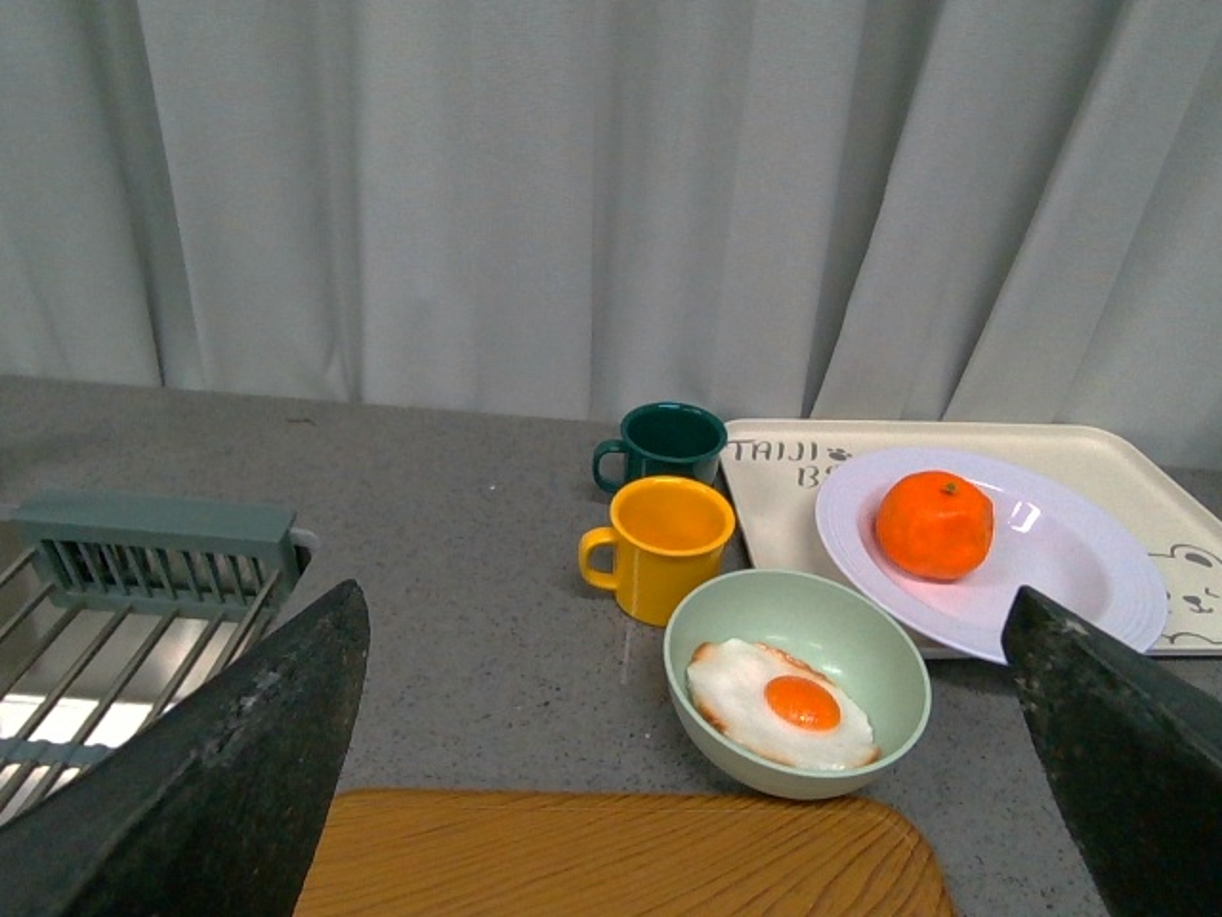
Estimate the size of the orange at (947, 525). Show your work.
Real size ≈ 7.3 cm
Edges: (875, 525), (991, 525)
Size in the image = 991 − 875 = 116 px
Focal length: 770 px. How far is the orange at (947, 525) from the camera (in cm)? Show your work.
Depth = focal length × real size / size in the image = 770 × 7.3 / 116 = 48.5 cm
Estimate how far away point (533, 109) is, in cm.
54.0
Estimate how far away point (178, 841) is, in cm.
6.2
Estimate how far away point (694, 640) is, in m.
0.42
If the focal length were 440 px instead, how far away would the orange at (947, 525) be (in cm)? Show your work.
Depth = focal length × real size / size in the image = 440 × 7.3 / 116 = 27.7 cm
